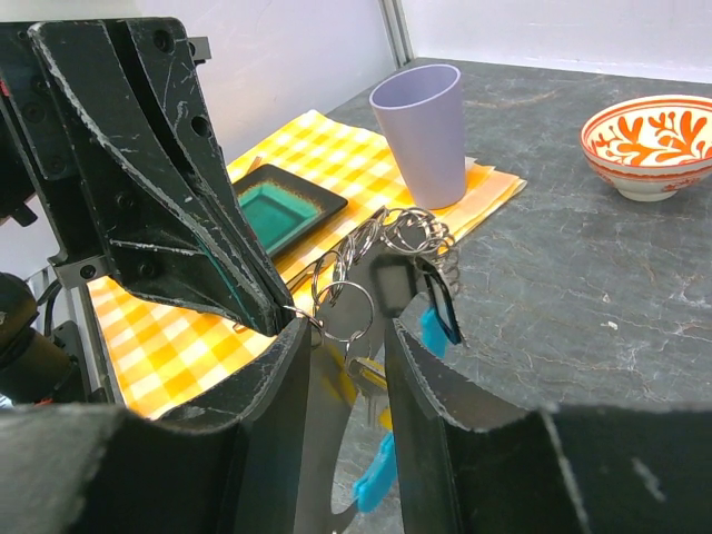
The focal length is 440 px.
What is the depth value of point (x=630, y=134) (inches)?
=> 16.1
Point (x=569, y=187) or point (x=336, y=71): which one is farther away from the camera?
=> point (x=336, y=71)
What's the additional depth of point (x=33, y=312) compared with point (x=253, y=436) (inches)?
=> 14.1
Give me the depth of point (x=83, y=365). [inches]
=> 18.5
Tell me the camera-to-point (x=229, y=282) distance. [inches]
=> 5.8
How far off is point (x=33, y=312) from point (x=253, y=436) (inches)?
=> 18.4
